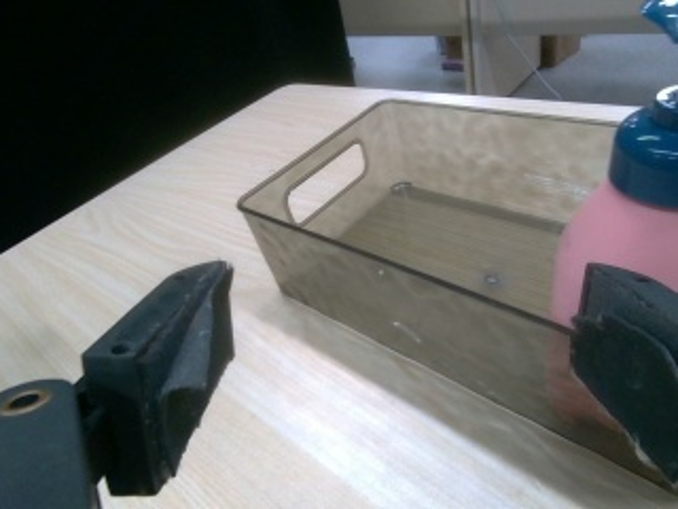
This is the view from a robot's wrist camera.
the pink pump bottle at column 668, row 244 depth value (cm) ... 13.5
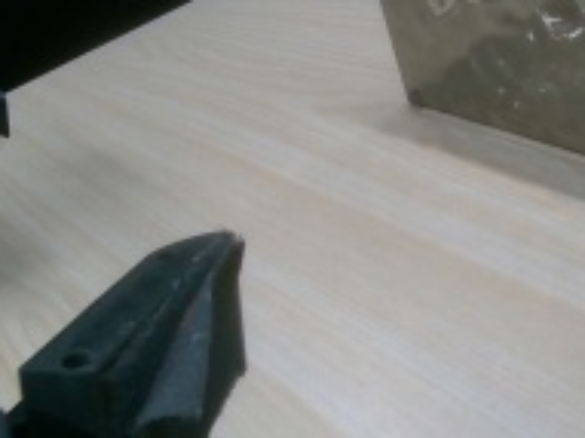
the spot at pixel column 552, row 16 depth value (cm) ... 23.5
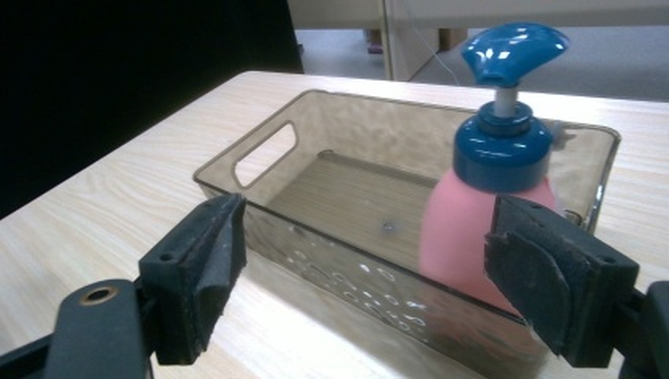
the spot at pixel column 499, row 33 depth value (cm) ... 11.0
